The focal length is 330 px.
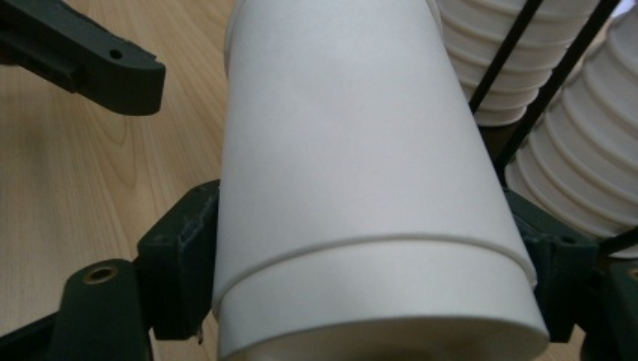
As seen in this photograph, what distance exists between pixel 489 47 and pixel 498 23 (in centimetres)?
1.3

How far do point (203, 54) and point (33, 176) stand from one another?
154 millimetres

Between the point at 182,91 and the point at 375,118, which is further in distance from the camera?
the point at 182,91

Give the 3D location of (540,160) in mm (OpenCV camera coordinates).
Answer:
(114, -11, 165)

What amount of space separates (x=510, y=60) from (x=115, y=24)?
33.4 cm

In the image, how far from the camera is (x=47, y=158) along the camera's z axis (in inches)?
8.25

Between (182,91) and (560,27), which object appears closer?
(560,27)

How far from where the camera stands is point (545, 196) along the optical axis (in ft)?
0.546

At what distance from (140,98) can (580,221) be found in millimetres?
193

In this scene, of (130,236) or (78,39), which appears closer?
(78,39)

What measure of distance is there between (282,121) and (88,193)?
18.8 centimetres

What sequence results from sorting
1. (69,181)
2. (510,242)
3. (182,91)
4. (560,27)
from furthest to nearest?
(182,91), (69,181), (560,27), (510,242)

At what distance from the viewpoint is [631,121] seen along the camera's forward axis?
124mm

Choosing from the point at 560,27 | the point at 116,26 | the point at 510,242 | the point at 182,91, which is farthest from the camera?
the point at 116,26

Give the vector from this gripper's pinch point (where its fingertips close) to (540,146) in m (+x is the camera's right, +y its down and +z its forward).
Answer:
(0.105, -0.026, 0.053)

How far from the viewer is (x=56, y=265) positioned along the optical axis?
0.168m

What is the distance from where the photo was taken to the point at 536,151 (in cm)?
16.8

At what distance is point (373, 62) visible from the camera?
63 millimetres

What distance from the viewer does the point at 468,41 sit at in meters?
0.183

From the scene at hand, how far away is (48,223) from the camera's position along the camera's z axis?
18.2 centimetres

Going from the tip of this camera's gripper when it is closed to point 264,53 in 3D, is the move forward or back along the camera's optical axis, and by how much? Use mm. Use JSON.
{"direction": "back", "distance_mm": 37}

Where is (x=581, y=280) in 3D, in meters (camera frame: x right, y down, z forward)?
(0.053, 0.020, 0.065)

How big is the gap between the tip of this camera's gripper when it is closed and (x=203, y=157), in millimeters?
134

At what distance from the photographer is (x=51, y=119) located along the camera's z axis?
0.231 meters

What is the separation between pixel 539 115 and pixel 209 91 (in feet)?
0.717

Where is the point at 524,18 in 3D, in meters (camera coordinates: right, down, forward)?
(0.099, -0.078, 0.155)

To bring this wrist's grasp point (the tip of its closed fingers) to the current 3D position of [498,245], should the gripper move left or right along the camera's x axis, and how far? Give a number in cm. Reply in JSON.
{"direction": "right", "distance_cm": 2.1}
